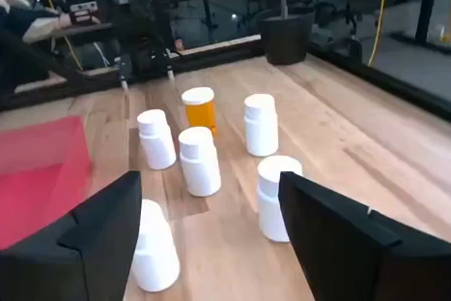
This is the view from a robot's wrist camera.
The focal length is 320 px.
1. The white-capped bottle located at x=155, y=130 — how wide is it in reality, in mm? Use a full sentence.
The white-capped bottle located at x=155, y=130 has a width of 38 millimetres.
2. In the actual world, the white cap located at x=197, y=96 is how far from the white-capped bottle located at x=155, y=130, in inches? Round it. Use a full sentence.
The distance from the white cap located at x=197, y=96 to the white-capped bottle located at x=155, y=130 is 3 inches.
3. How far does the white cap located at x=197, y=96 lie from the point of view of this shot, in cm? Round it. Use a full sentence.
The distance from the camera to the white cap located at x=197, y=96 is 44 centimetres.
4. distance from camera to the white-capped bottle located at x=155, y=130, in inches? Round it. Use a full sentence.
The white-capped bottle located at x=155, y=130 appears at a camera distance of 15 inches.
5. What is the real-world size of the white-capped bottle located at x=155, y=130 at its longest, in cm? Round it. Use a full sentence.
The longest side of the white-capped bottle located at x=155, y=130 is approximately 8 centimetres.
